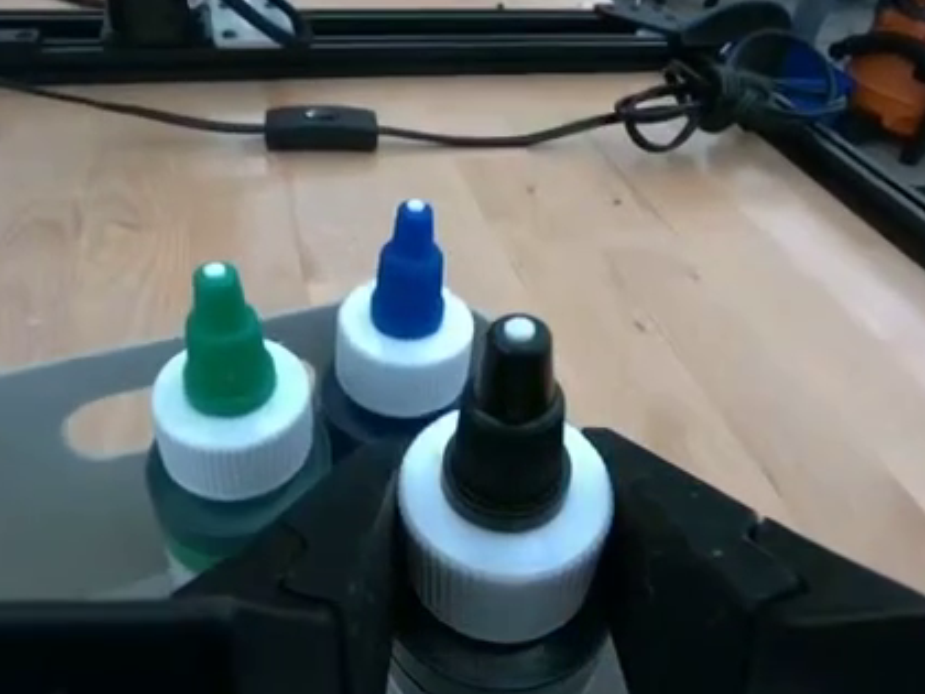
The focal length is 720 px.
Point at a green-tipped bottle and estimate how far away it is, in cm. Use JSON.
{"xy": [227, 384], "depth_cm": 11.7}
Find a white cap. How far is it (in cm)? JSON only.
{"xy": [487, 582], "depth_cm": 8.2}
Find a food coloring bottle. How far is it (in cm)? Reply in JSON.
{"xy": [503, 485], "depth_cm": 8.2}
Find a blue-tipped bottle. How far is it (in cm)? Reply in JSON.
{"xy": [406, 331], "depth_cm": 13.1}
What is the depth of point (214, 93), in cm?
42.5
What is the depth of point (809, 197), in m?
0.394
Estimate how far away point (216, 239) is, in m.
0.320
